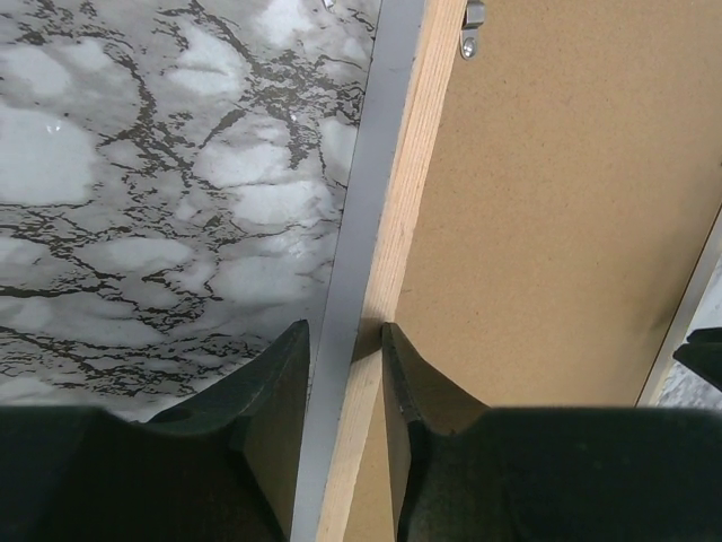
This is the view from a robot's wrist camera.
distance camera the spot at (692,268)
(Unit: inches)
13.4 in
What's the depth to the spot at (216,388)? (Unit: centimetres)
9.0 cm
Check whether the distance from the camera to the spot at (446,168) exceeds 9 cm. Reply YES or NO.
YES
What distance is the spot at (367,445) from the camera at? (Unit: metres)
0.197 m
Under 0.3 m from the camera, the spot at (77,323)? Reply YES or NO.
YES
